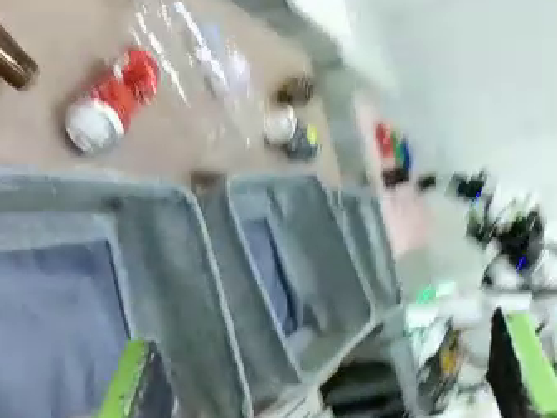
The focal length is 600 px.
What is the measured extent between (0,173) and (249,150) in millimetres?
551

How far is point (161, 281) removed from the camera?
52.3cm

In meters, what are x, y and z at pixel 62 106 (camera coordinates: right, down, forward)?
(-0.192, -0.089, 0.506)

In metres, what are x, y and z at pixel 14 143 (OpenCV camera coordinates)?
(-0.208, -0.049, 0.440)

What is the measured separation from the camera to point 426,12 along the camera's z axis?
342.0 cm

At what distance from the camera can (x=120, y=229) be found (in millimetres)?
521

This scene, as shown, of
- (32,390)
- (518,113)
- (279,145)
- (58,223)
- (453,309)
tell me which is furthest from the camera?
(518,113)

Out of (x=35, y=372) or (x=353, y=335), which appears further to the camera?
(x=353, y=335)

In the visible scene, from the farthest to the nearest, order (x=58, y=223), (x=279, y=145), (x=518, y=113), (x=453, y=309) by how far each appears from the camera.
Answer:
1. (x=518, y=113)
2. (x=453, y=309)
3. (x=279, y=145)
4. (x=58, y=223)

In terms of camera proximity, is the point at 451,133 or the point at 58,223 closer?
the point at 58,223

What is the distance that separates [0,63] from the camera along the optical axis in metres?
0.408

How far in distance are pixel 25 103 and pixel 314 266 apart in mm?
491

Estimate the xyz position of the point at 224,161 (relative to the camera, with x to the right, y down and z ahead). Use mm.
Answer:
(-70, -61, 781)

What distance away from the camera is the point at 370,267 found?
3.767 ft

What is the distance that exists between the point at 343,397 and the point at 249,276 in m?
1.848

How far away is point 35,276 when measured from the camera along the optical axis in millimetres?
424

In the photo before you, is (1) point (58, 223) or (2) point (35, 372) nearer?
(2) point (35, 372)

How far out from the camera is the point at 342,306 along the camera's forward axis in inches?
32.44

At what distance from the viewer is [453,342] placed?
245.3 centimetres

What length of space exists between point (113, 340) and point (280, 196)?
15.92 inches

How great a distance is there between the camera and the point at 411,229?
2.535 meters

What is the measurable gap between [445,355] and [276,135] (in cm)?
167.6

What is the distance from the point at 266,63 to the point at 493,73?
265.7cm
